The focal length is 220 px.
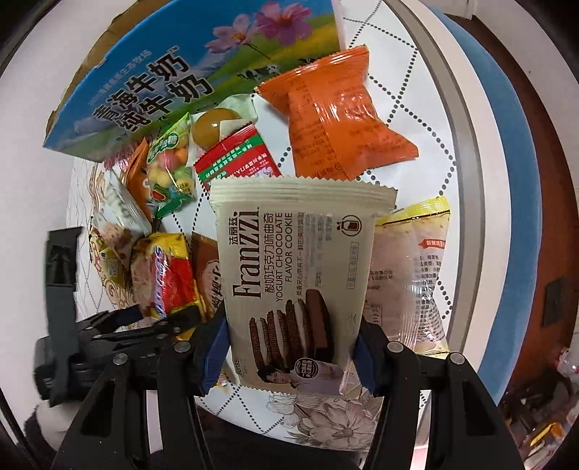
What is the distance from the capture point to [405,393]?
0.161ft

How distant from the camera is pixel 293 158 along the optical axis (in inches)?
6.63

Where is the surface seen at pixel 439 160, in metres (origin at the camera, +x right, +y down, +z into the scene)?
(0.117, -0.065, 0.135)

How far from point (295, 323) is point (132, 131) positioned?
0.847 ft

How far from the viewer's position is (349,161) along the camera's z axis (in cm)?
15.1

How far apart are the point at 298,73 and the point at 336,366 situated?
0.20 meters

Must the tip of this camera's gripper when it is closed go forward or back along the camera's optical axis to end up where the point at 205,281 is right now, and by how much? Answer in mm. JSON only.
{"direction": "forward", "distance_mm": 71}

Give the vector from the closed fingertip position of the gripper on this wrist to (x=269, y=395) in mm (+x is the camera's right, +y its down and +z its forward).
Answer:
(-22, 132, 80)

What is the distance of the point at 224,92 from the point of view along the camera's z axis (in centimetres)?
16.0

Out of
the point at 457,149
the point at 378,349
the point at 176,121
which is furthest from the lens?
the point at 176,121

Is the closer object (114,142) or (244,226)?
(244,226)

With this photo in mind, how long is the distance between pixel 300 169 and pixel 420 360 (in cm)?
14.9

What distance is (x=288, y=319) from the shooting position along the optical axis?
86 millimetres

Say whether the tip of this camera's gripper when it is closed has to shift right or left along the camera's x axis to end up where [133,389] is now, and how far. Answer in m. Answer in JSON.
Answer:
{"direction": "left", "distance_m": 0.055}

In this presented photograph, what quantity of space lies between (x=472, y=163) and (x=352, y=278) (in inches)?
5.70

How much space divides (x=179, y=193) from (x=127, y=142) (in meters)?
0.12

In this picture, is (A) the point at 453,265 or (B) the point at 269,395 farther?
(B) the point at 269,395

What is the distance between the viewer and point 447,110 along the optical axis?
12.5 centimetres

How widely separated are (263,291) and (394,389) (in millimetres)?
60

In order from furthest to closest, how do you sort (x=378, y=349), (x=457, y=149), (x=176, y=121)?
(x=176, y=121), (x=457, y=149), (x=378, y=349)

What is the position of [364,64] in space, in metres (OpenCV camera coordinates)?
(0.064, -0.150, 0.133)

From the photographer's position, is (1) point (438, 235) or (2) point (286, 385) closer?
(2) point (286, 385)

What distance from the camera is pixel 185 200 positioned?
8.34 inches

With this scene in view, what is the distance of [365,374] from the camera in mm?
73

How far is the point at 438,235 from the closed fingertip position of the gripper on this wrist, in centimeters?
12.0

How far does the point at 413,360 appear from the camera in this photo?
6.3cm

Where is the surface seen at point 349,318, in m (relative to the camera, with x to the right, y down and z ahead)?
(0.025, 0.029, 0.084)
